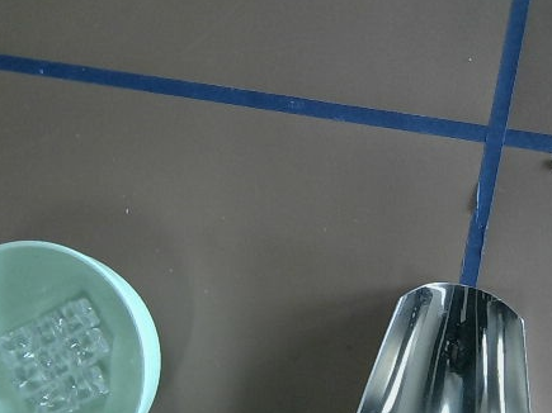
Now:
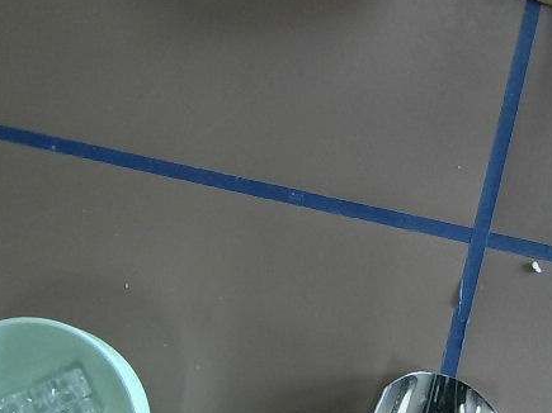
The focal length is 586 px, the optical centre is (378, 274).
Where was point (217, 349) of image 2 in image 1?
[224, 271]
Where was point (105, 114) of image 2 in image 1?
[92, 32]
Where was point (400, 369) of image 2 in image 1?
[417, 281]
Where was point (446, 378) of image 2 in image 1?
[465, 288]
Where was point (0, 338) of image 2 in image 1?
[2, 266]
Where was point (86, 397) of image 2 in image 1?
[95, 326]
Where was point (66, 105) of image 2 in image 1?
[51, 26]
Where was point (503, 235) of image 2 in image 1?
[521, 130]
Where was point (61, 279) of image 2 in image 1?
[61, 208]
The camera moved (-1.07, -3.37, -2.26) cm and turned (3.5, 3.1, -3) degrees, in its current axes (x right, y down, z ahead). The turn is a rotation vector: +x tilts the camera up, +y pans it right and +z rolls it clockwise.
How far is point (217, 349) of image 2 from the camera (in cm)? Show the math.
Same point in image 1: (224, 271)
Lens distortion: small
With the camera's turn undone = (224, 271) rotated by (-3.5, -3.1, 3) degrees = (189, 298)
Shift in y = 298 - 349 = -51 px
Pixels from centre = 298 - 274 = 24 px
Depth = (focal length × move down - pixels from centre × move ahead) / shift = (586 × (-3.37) - 24 × (-2.26)) / (-51) = (-1974.82 - (-54.24)) / (-51) = -1920.58 / (-51) = 37.7 cm
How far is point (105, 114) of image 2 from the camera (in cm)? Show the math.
Same point in image 1: (92, 32)
Lens distortion: small
With the camera's turn undone = (92, 32) rotated by (-3.5, -3.1, 3) degrees = (72, 52)
Shift in y = 52 - 114 = -62 px
Pixels from centre = 52 - 274 = -222 px
Depth = (focal length × move down - pixels from centre × move ahead) / shift = (586 × (-3.37) - (-222) × (-2.26)) / (-62) = (-1974.82 - 501.72) / (-62) = -2476.54 / (-62) = 39.9 cm
